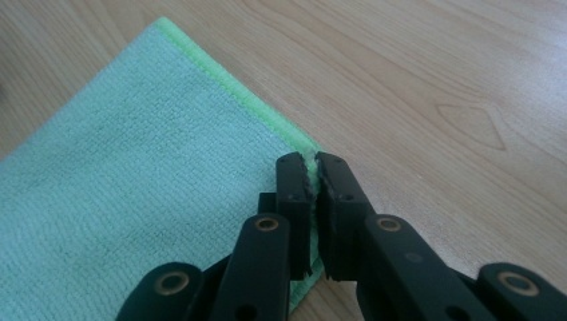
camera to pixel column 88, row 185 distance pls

3.8 in

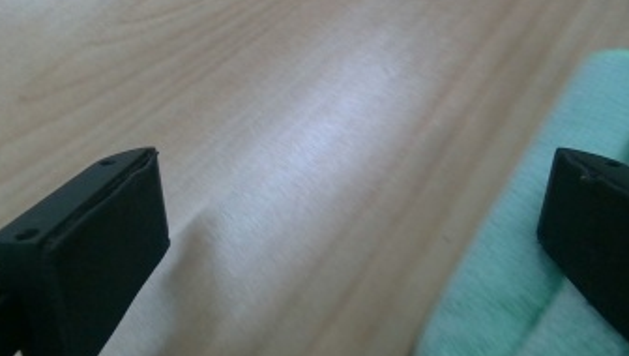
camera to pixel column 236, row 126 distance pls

5.1 in

